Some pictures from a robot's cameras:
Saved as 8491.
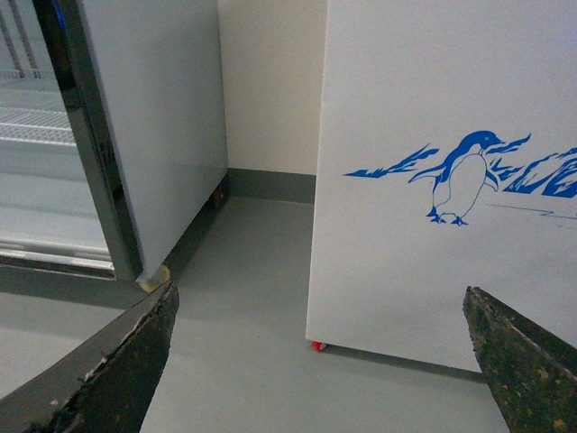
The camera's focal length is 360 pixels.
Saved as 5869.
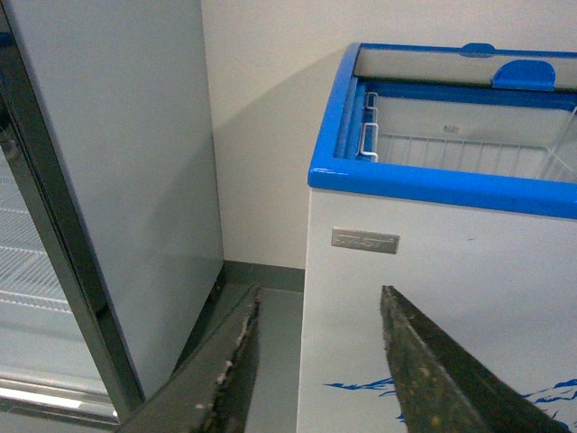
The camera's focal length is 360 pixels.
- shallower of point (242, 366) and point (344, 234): Point (242, 366).
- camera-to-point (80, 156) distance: 18.9 in.
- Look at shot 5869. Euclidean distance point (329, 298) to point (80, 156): 14.9 in.
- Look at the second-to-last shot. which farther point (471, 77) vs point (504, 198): Point (504, 198).
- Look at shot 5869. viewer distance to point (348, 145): 16.5 in.
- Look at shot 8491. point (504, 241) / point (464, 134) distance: 6.1 in.
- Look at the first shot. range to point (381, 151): 15.9 in.
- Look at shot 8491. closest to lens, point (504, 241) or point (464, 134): Point (464, 134).
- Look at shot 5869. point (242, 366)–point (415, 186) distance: 11.5 in.
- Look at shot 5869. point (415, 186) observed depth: 13.1 in.
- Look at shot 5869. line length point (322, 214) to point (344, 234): 1.3 in.
